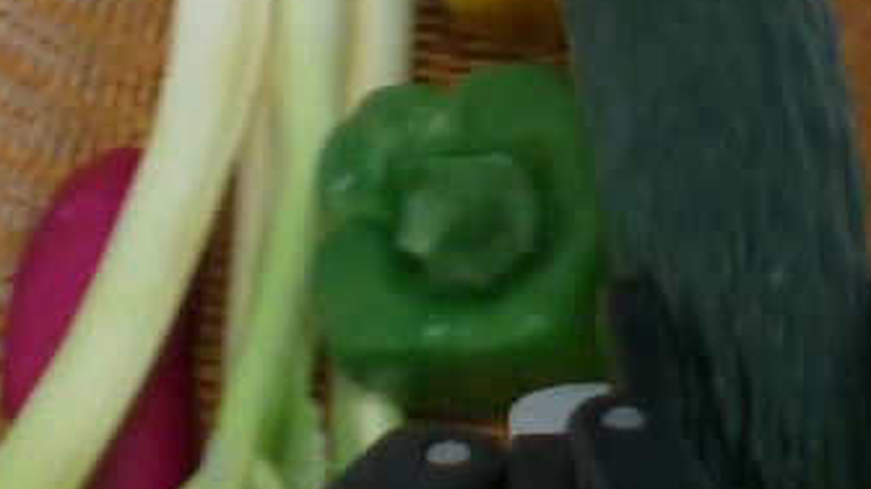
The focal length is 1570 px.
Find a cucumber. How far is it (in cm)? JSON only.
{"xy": [682, 63], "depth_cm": 19.0}
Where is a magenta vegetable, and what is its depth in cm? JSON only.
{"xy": [53, 274], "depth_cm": 38.0}
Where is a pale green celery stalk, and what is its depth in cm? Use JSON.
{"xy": [240, 87], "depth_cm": 38.5}
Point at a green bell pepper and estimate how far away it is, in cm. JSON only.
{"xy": [464, 230], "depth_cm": 31.1}
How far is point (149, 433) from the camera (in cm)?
36.2
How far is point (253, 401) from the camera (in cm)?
36.2
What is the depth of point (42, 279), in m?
0.38
